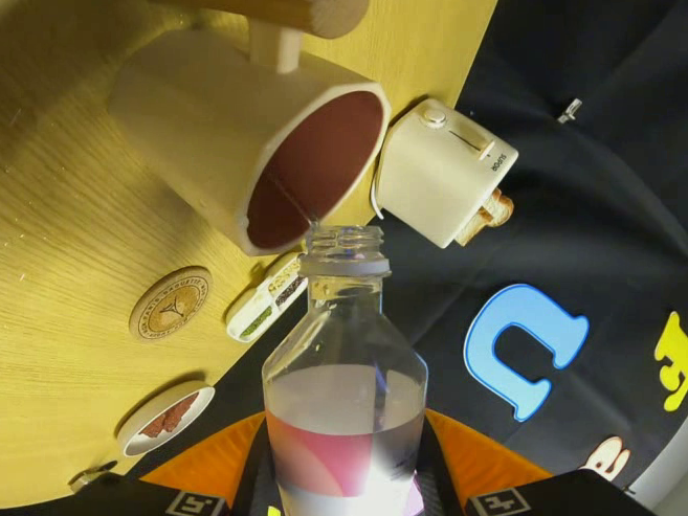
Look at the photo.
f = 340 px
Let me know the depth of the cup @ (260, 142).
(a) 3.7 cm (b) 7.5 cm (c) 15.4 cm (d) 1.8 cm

(b)

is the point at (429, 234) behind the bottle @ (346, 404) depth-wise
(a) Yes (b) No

(a)

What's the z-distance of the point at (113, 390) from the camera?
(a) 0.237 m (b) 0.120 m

(a)

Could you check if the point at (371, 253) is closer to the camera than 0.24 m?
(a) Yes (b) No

(a)

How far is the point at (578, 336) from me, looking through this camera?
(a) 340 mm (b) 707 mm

(b)

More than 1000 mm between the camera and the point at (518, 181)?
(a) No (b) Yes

(a)

